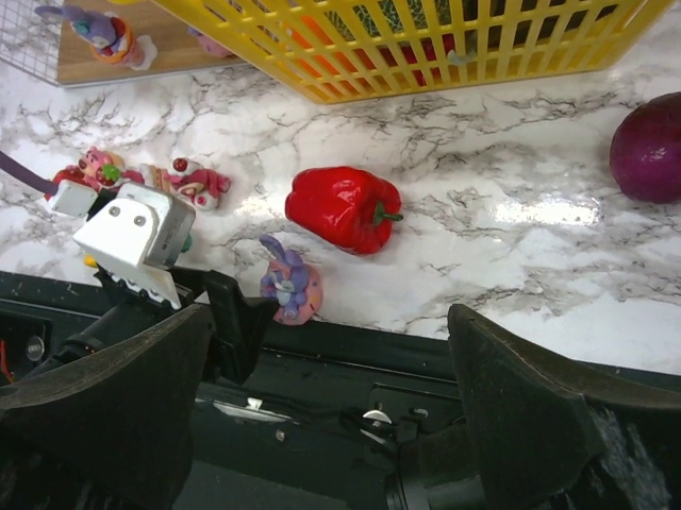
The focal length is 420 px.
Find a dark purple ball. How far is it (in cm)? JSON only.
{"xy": [649, 159], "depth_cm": 27.5}
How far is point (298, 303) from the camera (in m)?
0.371
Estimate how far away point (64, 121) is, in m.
0.520
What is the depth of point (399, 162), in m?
0.381
